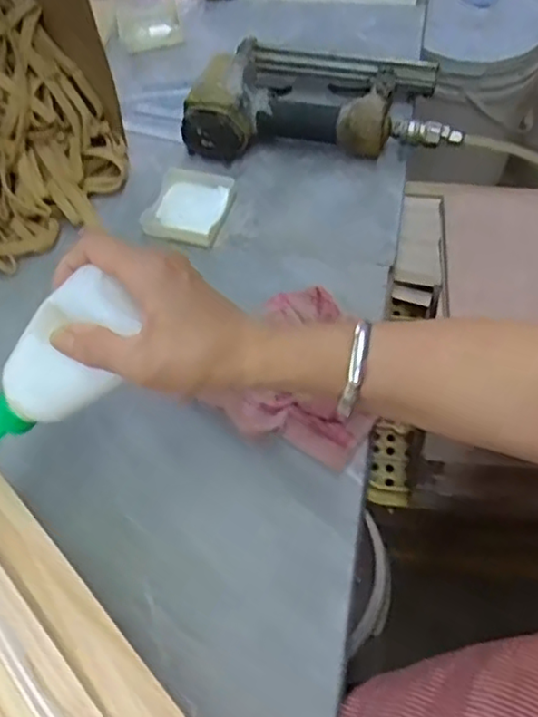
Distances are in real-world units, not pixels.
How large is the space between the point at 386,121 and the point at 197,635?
468 mm

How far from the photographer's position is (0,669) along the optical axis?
1.099ft

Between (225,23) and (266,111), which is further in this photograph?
(225,23)

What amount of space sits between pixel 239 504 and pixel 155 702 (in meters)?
0.163

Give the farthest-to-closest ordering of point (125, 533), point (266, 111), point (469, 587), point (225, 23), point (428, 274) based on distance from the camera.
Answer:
1. point (469, 587)
2. point (428, 274)
3. point (225, 23)
4. point (266, 111)
5. point (125, 533)

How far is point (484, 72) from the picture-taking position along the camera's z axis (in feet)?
3.712

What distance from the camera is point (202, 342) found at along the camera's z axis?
366mm

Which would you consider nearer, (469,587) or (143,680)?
(143,680)

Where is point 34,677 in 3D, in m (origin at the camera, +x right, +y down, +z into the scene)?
(-0.119, 0.163, 0.334)

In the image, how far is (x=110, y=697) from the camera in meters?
0.334

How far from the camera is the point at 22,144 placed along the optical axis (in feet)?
1.903

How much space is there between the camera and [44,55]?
58.1 centimetres

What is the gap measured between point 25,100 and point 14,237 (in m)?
0.121

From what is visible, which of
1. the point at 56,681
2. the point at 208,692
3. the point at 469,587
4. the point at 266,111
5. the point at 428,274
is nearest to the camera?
the point at 56,681

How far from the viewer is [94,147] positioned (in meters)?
0.629

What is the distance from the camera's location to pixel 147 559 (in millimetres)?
464

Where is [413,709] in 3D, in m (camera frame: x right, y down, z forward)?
(0.107, 0.261, 0.482)

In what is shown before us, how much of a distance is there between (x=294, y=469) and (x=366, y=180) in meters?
0.300

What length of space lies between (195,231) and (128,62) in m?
0.280

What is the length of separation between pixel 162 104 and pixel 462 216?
13.88 inches

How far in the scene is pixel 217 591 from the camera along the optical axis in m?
0.451

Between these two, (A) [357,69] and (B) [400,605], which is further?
(B) [400,605]

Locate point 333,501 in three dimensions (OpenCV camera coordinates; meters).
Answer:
(0.046, 0.103, 0.463)
